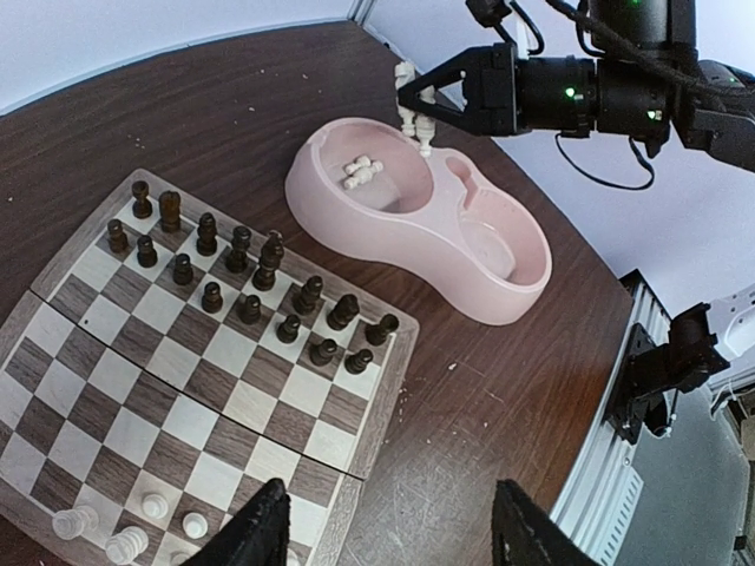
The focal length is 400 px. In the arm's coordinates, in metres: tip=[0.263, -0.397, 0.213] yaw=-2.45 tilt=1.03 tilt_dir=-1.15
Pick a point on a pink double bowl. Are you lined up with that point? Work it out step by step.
Pink double bowl: at (428, 217)
Going straight down, the gripper lands at: (278, 501)
Error right in the image ≈ 0.099 m
Error up in the image ≈ 0.249 m
Image right, in the arm's axes = (cos(yaw), sin(yaw)) = (cos(-2.45), sin(-2.45)) = (-0.770, -0.638)
Image up, in the arm's axes = (-sin(yaw), cos(yaw)) = (0.638, -0.770)
Move = error right · image right + error up · image up = 0.099 · (-0.770, -0.638) + 0.249 · (0.638, -0.770) = (0.083, -0.255) m
Goal = tip + move = (0.263, -0.397) + (0.083, -0.255) = (0.346, -0.652) m
Length of the move = √(0.083² + (-0.255)²) = 0.268 m
Lined up (within 0.02 m)? 0.268 ≥ 0.02, so no
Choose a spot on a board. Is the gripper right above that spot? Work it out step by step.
Board: at (135, 392)
Going straight down, the gripper lands at: (278, 501)
Error right in the image ≈ -0.110 m
Error up in the image ≈ 0.056 m
Image right, in the arm's axes = (cos(yaw), sin(yaw)) = (cos(-2.45), sin(-2.45)) = (-0.770, -0.638)
Image up, in the arm's axes = (-sin(yaw), cos(yaw)) = (0.638, -0.770)
Move = error right · image right + error up · image up = -0.110 · (-0.770, -0.638) + 0.056 · (0.638, -0.770) = (0.120, 0.027) m
Goal = tip + move = (0.263, -0.397) + (0.120, 0.027) = (0.383, -0.370) m
Length of the move = √(0.120² + 0.027²) = 0.123 m
Lined up (within 0.02 m)? 0.123 ≥ 0.02, so no
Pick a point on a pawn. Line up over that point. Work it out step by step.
Pawn: at (358, 362)
Going straight down, the gripper lands at: (278, 501)
Error right in the image ≈ 0.040 m
Error up in the image ≈ 0.100 m
Image right, in the arm's axes = (cos(yaw), sin(yaw)) = (cos(-2.45), sin(-2.45)) = (-0.770, -0.638)
Image up, in the arm's axes = (-sin(yaw), cos(yaw)) = (0.638, -0.770)
Move = error right · image right + error up · image up = 0.040 · (-0.770, -0.638) + 0.100 · (0.638, -0.770) = (0.033, -0.103) m
Goal = tip + move = (0.263, -0.397) + (0.033, -0.103) = (0.296, -0.500) m
Length of the move = √(0.033² + (-0.103)²) = 0.108 m
Lined up already (within 0.02 m)? 0.108 ≥ 0.02, so no
